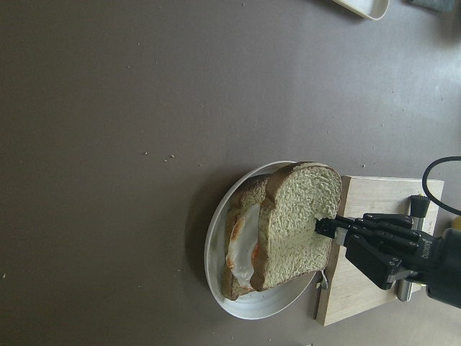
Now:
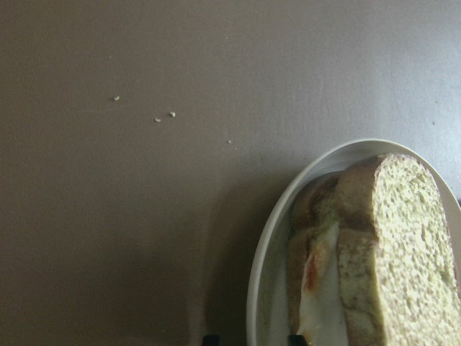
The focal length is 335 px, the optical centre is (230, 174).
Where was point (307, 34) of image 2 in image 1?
[251, 91]
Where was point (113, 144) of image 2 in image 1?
[145, 176]
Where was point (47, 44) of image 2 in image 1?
[113, 131]
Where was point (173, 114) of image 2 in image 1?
[172, 156]
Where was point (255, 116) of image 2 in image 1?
[215, 148]
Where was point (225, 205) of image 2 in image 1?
[197, 197]
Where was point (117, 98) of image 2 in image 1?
[146, 153]
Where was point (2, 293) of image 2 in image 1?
[103, 245]
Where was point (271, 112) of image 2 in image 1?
[225, 144]
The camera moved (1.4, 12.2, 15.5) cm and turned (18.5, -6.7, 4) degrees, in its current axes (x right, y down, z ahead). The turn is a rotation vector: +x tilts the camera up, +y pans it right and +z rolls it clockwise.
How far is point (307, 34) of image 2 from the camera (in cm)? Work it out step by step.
Match in image 1: (251, 91)
Lens distortion: small
With the camera's turn undone = (251, 91) rotated by (-18.5, 6.7, -4) degrees = (288, 198)
Disparity in y = 198 - 34 = 164 px
Pixels from centre = 198 - 174 = 24 px
Depth = (focal length · move down - pixels from centre · move ahead) / disparity = (335 · 12.2 - 24 · 15.5) / 164 = (4087 - 372) / 164 = 3715 / 164 = 22.7 cm
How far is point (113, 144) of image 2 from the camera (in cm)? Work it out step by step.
Match in image 1: (145, 176)
Lens distortion: small
With the camera's turn undone = (145, 176) rotated by (-18.5, 6.7, -4) degrees = (187, 292)
Disparity in y = 292 - 144 = 148 px
Pixels from centre = 292 - 174 = 118 px
Depth = (focal length · move down - pixels from centre · move ahead) / disparity = (335 · 12.2 - 118 · 15.5) / 148 = (4087 - 1829) / 148 = 2258 / 148 = 15.3 cm
